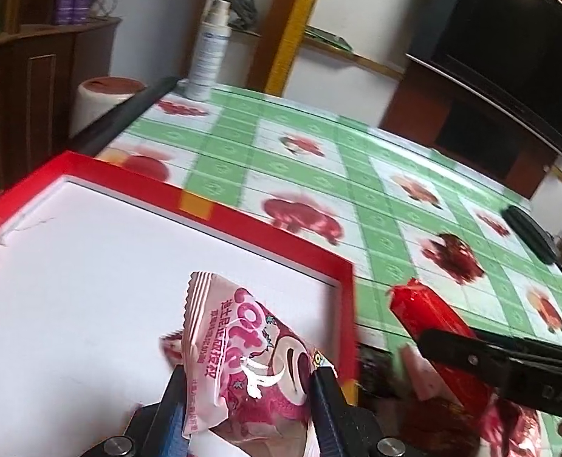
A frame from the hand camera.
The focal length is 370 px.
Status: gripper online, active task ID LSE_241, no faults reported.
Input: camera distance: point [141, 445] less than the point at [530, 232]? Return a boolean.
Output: true
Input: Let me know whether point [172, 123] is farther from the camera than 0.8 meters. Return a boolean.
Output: false
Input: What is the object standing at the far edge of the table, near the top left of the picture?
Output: A white bottle.
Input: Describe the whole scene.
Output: A black gripper holds a pink wrapped snack over a white box or tray with a red rim. It sits on a table covered in a green and white checked cloth with red prints, with more wrapped items on the right. Behind the table are wooden furniture and a large dark screen.
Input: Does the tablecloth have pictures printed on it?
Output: Yes, the tablecloth has pictures printed in its squares.
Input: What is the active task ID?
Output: The active task ID is LSE_241.
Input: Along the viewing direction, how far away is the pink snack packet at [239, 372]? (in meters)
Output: Roughly 0.100 meters.
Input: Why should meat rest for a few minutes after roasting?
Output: Resting helps the meat hold on to its juices when it is cut.
